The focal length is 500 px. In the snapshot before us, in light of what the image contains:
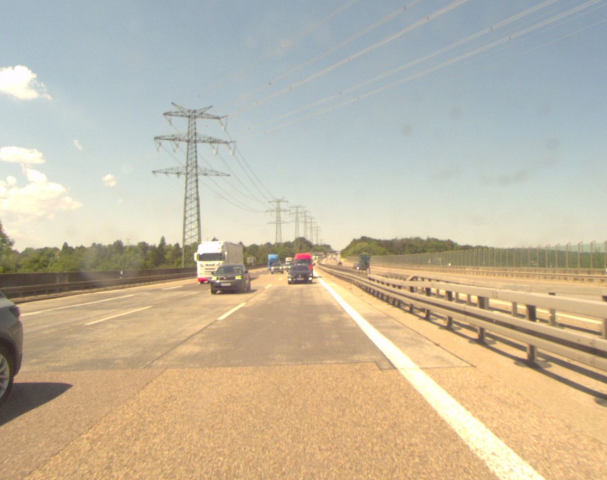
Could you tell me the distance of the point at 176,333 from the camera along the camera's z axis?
1210cm

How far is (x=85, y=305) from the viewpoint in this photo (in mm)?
22500

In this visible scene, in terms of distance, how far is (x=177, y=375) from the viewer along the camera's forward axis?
749 cm

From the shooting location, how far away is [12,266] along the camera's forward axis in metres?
32.6

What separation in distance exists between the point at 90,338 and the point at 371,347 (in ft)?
22.6

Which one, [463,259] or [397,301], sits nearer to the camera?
[397,301]

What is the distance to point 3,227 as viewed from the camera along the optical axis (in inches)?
1255

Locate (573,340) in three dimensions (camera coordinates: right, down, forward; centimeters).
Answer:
(534, 202, 978)

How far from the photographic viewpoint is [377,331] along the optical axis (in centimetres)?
1159

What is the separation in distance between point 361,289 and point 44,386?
21259mm

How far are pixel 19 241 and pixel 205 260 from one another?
15.2 meters

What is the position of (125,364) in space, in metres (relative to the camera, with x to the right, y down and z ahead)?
(-3.10, 2.17, 8.45)

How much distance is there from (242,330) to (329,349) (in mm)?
3819

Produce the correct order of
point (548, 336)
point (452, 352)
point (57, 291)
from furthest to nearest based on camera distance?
point (57, 291), point (548, 336), point (452, 352)

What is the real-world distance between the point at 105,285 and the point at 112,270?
6.21 ft

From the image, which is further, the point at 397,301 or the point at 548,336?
the point at 397,301

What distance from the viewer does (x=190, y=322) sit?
47.2ft

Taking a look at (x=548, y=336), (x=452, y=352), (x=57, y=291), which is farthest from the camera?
(x=57, y=291)

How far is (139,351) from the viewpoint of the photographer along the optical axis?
386 inches

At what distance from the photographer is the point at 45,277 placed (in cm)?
2997

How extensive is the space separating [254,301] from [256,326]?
8.36 m

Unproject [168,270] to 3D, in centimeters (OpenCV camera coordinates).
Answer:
(-1568, 370, 5712)

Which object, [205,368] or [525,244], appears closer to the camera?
[205,368]
